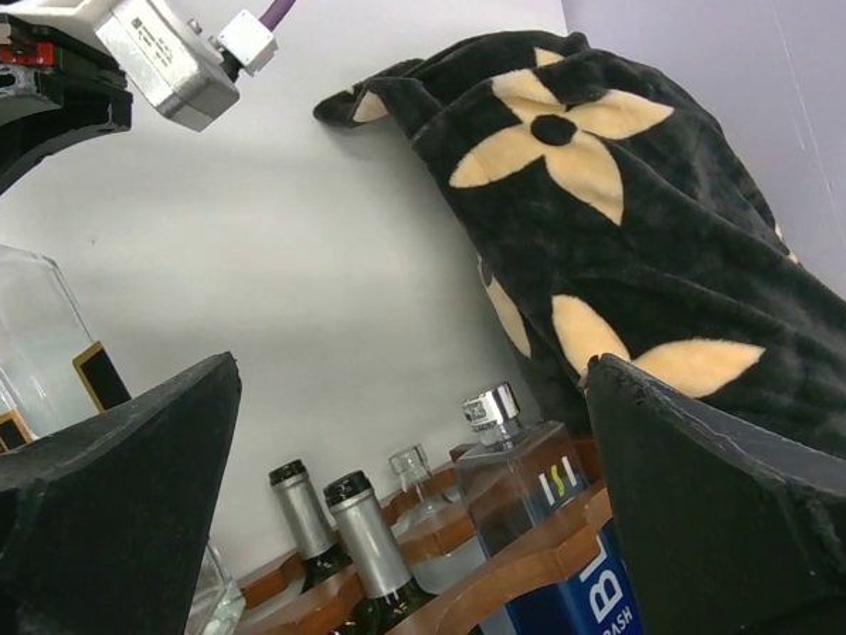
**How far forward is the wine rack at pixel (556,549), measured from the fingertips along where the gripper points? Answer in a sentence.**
The axial distance from the jaws to the wine rack at pixel (556,549) is 7mm.

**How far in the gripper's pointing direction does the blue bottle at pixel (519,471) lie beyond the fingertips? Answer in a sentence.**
In the gripper's forward direction, the gap from the tips to the blue bottle at pixel (519,471) measures 67mm.

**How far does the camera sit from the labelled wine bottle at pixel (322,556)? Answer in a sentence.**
From where the picture was taken, the labelled wine bottle at pixel (322,556) is about 440mm away.

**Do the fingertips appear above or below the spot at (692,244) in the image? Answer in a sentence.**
In the image, the fingertips are below the spot at (692,244).

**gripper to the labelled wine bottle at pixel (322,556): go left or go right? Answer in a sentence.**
The side of the gripper that the labelled wine bottle at pixel (322,556) is on is the left.

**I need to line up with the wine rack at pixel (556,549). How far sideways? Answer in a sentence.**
In the left-right direction, the wine rack at pixel (556,549) is displaced from the claw by 66mm to the right.

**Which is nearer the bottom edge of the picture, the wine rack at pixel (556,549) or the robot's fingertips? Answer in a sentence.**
The wine rack at pixel (556,549) is closer to the bottom edge than the robot's fingertips.

